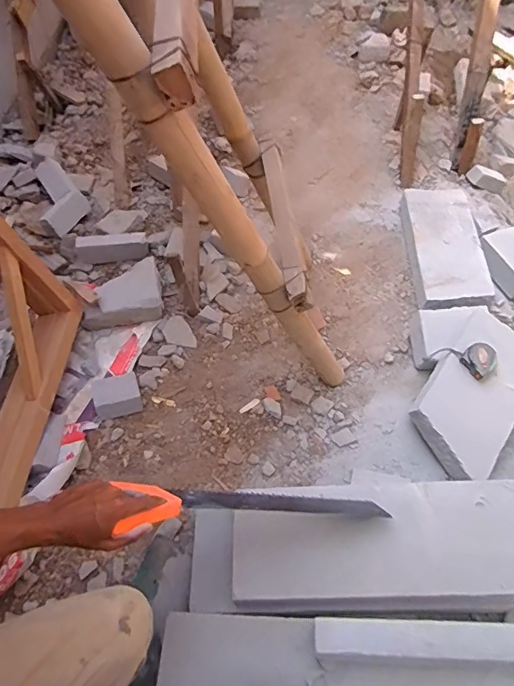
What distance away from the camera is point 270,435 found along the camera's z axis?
118.8 cm

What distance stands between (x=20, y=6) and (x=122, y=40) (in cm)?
174.4

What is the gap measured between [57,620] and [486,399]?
0.963m

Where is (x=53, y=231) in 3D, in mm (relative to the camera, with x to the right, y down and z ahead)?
(-685, -376, 1590)

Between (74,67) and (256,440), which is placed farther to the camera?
(74,67)

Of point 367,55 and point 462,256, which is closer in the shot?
point 462,256

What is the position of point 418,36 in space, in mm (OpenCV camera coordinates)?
(551, -1048, 1615)

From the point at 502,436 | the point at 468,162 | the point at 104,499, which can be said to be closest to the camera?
the point at 104,499

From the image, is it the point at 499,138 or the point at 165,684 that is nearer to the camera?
the point at 165,684

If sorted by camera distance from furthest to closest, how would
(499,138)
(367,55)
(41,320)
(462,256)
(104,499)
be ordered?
1. (367,55)
2. (499,138)
3. (462,256)
4. (41,320)
5. (104,499)

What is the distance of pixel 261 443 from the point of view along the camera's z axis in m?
1.180

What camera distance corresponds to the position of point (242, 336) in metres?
1.350

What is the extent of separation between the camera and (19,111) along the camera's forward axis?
1952 mm

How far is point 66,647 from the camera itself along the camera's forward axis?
0.521m

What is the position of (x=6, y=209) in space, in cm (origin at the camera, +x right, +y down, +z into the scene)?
(-89.9, -47.9, 169.3)

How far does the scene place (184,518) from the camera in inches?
42.35

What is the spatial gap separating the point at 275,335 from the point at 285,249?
426mm

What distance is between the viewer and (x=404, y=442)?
116.6cm

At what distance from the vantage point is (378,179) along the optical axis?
1.796 m

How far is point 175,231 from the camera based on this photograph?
59.34 inches

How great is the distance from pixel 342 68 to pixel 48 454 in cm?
216.2

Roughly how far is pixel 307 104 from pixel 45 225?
46.53 inches

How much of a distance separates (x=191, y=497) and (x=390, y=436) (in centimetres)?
61.3
